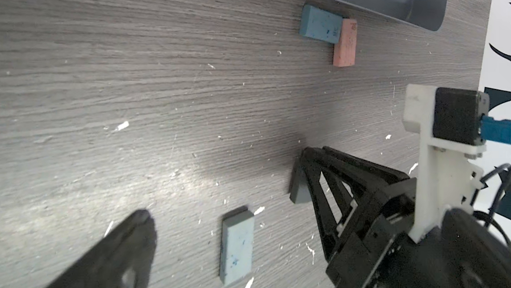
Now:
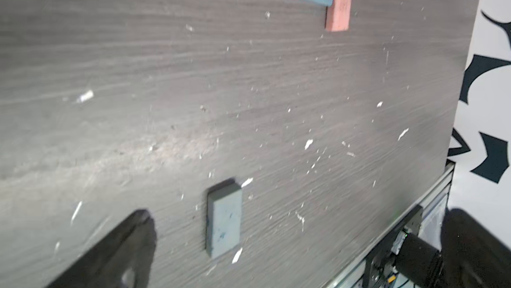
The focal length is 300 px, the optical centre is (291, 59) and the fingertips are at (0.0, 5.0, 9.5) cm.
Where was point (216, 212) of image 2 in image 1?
[230, 237]
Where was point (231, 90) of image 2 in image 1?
[246, 121]
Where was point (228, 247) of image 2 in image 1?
[241, 275]
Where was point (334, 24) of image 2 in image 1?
[341, 60]
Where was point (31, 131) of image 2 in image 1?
[77, 155]
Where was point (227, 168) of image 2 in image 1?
[240, 195]
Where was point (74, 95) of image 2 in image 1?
[113, 124]
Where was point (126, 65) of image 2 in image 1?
[156, 99]
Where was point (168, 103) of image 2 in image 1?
[190, 133]
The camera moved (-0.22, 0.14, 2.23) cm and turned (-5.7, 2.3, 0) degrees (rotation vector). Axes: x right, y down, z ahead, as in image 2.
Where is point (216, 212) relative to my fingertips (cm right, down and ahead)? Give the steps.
Match in image 1: (230, 237)
Lens distortion: small, but non-square pixels can throw off triangulation
Depth by eye ≈ 21.2 cm
Right of the camera ≈ -5.4 cm
Down from the camera ≈ 10.2 cm
Offset = (right, down, depth) - fingertips = (-5.4, 10.2, 21.2) - (0.0, 5.0, 9.5) = (-5.4, 5.2, 11.7) cm
Between the fingers? no
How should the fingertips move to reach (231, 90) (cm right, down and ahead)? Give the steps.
Match in image 1: (246, 121)
Lens distortion: small
Without the rotation = (246, 121) rotated by (5.7, -2.3, 0) degrees = (234, 91)
Disparity in x = 234 - 231 = 3 px, too small to triangulate
Depth by eye ≈ 21.2 cm
Right of the camera = (x - centre x) × depth / focal length = (231 - 291) × 21.2 / 300 = -4.2 cm
Down from the camera = (y - centre y) × depth / focal length = (90 - 59) × 21.2 / 300 = 2.2 cm
Offset = (right, down, depth) - fingertips = (-4.2, 2.2, 21.2) - (0.0, 5.0, 9.5) = (-4.2, -2.8, 11.7) cm
Between the fingers? no
